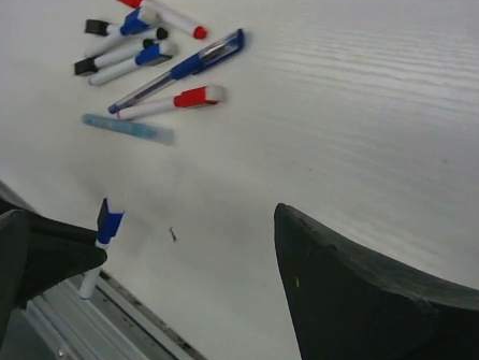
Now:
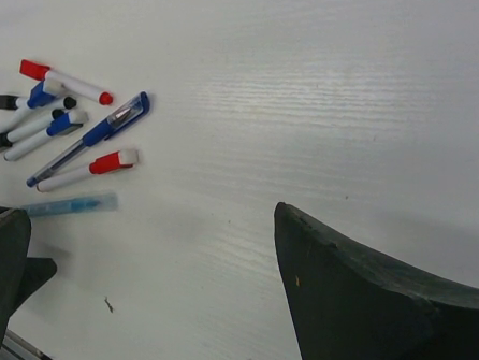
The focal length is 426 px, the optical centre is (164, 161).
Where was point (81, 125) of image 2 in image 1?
[170, 57]
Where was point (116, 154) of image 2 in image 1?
[203, 89]
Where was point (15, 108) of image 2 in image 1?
[106, 34]
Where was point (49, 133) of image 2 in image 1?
[137, 62]
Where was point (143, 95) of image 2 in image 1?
[240, 32]
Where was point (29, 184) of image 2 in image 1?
[111, 111]
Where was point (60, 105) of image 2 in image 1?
[152, 35]
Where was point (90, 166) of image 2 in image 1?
[175, 98]
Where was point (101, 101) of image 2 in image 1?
[195, 35]
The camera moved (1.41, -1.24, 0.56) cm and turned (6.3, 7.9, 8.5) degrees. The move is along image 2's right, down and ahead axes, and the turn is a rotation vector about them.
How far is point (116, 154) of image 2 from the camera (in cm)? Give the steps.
Same point in image 1: (203, 89)
Lens distortion: small
Corrected for the turn = (203, 89) rotated by (-6.3, -7.9, -8.5) degrees = (137, 136)
Disparity in x = 137 − 116 = 21 px
Pixels from centre = 137 − 164 = -27 px
Depth = (focal length × move right − pixels from centre × move ahead) / disparity = (426 × 1.41 − (-27) × 0.56) / 21 = (600.66 − (-15.12)) / 21 = 615.78 / 21 = 29.3 cm
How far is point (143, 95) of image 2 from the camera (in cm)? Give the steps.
Same point in image 1: (240, 32)
Lens distortion: small
Corrected for the turn = (240, 32) rotated by (-6.3, -7.9, -8.5) degrees = (164, 78)
Disparity in x = 164 − 143 = 21 px
Pixels from centre = 164 − 164 = 0 px
Depth = (focal length × move right − pixels from centre × move ahead) / disparity = (426 × 1.41 − 0 × 0.56) / 21 = (600.66 − 0) / 21 = 600.66 / 21 = 28.6 cm
